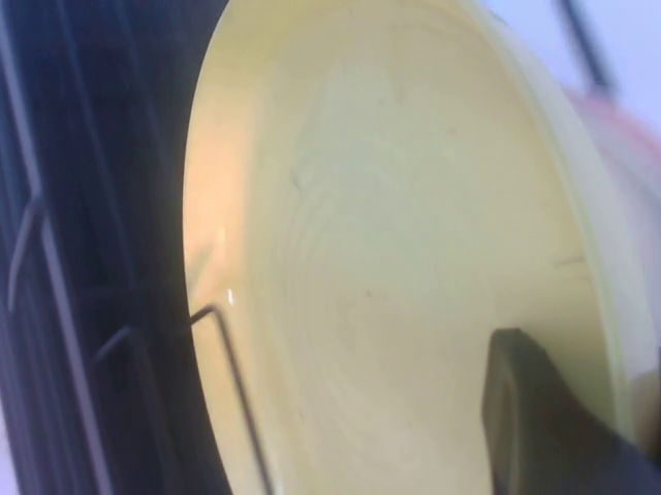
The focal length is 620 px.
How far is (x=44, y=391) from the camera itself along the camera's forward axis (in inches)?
10.19

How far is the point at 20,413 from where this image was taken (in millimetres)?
254

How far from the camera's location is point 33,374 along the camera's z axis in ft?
0.85

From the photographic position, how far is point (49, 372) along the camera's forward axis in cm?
26.1

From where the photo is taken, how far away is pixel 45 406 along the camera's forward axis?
258 millimetres

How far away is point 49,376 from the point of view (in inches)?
10.27

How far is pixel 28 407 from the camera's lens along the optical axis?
0.841 feet

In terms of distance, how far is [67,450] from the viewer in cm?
25.6

